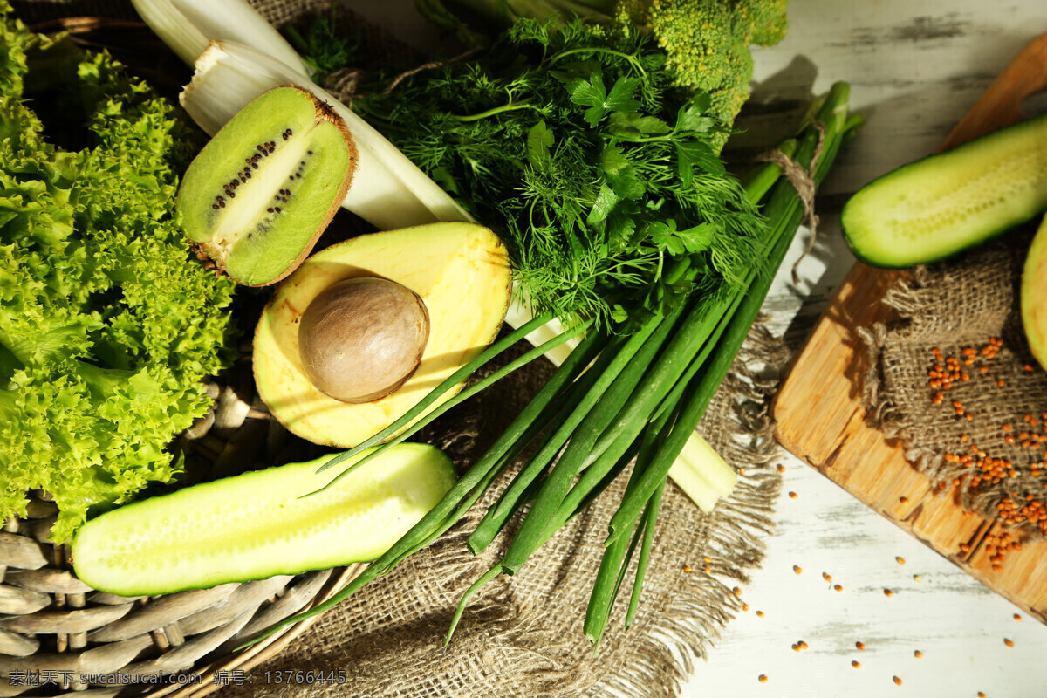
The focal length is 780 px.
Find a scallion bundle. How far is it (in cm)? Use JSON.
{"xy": [617, 405], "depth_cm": 25.2}
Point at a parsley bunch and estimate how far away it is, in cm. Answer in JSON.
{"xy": [579, 167], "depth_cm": 26.0}
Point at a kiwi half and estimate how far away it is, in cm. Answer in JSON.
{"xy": [267, 187], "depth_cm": 25.0}
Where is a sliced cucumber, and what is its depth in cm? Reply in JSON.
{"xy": [261, 523], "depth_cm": 26.9}
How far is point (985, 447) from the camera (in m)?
0.31
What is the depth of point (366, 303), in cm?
24.6
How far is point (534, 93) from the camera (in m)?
0.27
